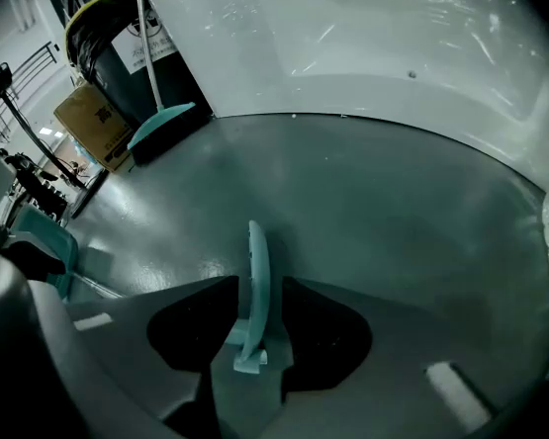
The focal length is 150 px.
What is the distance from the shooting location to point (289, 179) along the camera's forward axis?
0.193 meters

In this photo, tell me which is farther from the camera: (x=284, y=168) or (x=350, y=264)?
(x=284, y=168)

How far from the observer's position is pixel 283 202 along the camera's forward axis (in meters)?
0.177

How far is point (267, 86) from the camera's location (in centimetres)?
25.1

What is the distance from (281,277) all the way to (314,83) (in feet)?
1.049

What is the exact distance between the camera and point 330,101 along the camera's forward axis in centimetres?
22.8

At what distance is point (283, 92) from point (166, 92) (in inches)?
14.55

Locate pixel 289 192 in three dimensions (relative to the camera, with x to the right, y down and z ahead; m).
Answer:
(0.019, -0.033, 0.182)

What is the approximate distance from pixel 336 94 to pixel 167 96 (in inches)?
18.73

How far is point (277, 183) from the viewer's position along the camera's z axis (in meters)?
0.194

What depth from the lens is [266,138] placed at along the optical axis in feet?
0.846

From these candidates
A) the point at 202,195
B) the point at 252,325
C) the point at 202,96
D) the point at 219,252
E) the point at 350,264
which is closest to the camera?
the point at 252,325

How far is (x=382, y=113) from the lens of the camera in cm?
19.9

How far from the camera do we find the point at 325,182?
177mm

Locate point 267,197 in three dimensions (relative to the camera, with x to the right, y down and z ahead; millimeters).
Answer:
(-9, -28, 187)

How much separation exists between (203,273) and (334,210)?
0.527 feet

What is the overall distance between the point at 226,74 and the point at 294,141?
25.9 centimetres

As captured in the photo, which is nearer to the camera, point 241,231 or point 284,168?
point 241,231

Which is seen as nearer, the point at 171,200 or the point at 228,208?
the point at 228,208

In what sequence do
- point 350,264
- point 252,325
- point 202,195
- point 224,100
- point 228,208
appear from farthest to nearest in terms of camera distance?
point 224,100
point 202,195
point 228,208
point 350,264
point 252,325

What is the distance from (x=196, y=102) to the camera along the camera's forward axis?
36.8 cm

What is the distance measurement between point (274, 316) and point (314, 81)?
360 millimetres

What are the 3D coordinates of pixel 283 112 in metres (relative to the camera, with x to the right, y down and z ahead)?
(0.025, -0.244, 0.294)
